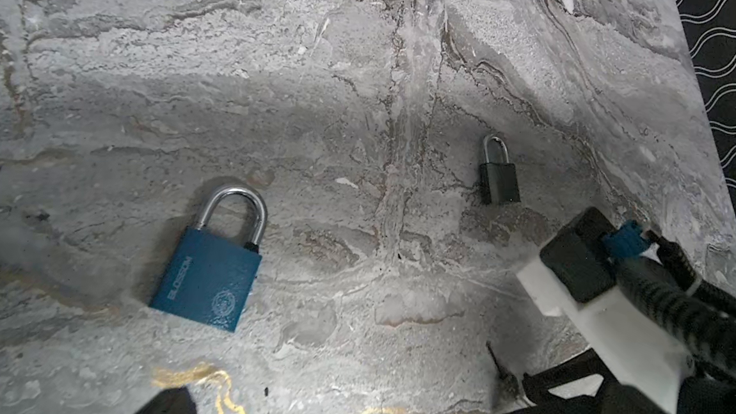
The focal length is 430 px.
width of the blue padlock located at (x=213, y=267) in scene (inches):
1.4
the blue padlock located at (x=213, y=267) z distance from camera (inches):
7.5
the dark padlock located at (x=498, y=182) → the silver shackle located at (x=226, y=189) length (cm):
19.0
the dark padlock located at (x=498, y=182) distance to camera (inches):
12.4
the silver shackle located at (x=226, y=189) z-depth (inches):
8.2
